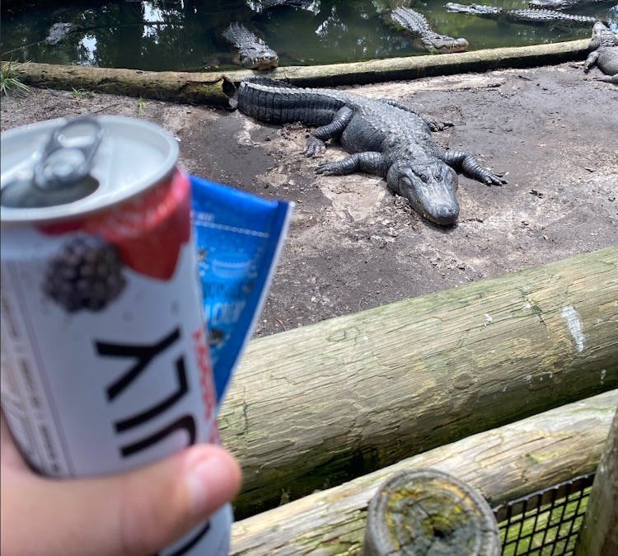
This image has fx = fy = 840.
[request] Does the width of the can pull tab located at column 68, row 153 exceed 3 cm?
[A] No
[B] Yes
[reply] [A]
[request] What distance is the can pull tab located at column 68, row 153 from the camera at?
[A] 48 cm
[B] 12 cm
[C] 94 cm
[D] 24 cm
[reply] [D]
